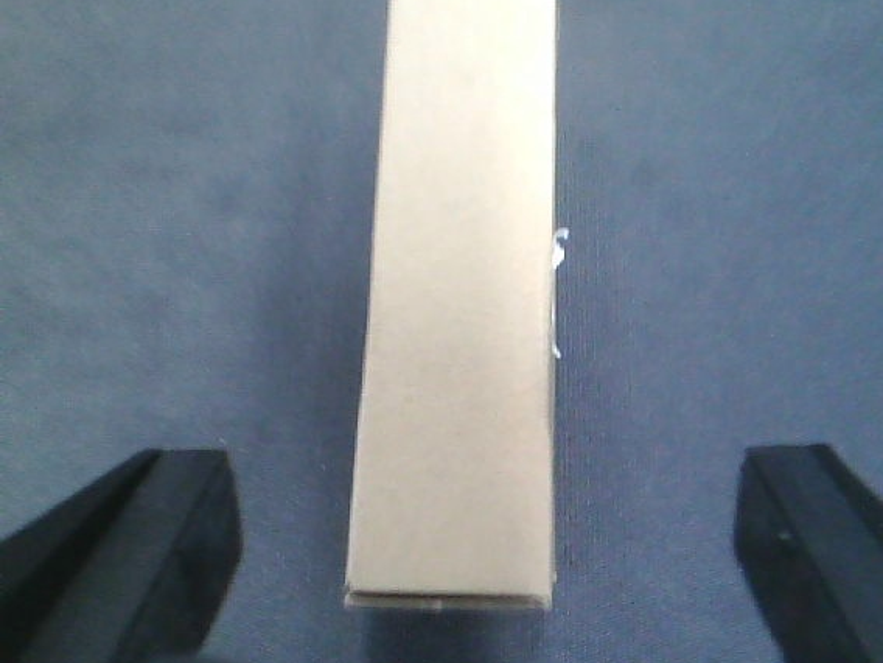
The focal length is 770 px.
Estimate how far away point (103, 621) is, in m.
0.074
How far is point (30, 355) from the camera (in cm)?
37.5
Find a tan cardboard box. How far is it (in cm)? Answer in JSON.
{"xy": [451, 528], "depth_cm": 19.6}
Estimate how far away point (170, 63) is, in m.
0.430
